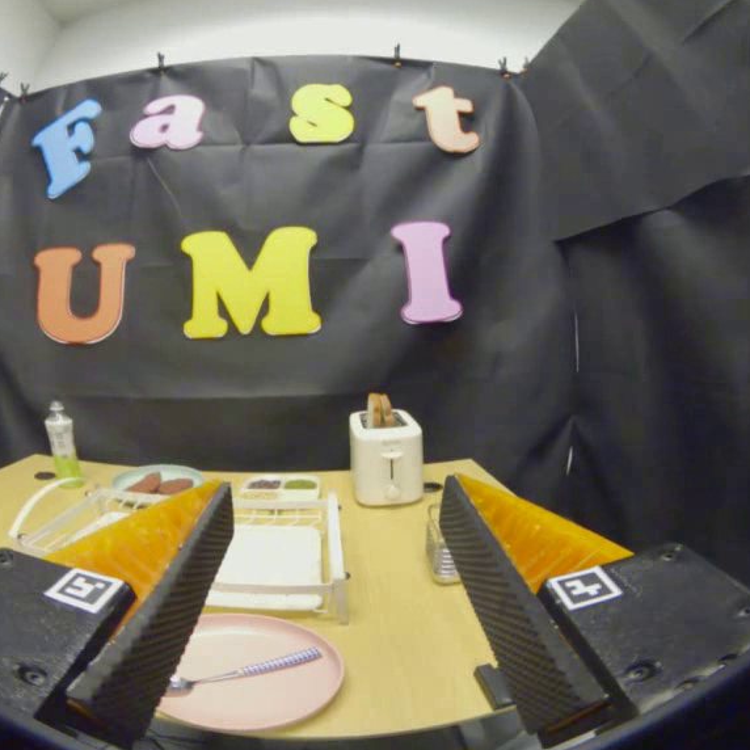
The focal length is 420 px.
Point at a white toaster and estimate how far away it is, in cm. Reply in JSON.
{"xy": [386, 456], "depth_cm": 68.4}
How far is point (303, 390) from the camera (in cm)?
102.0
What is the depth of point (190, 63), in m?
1.076
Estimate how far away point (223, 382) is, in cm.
100.9
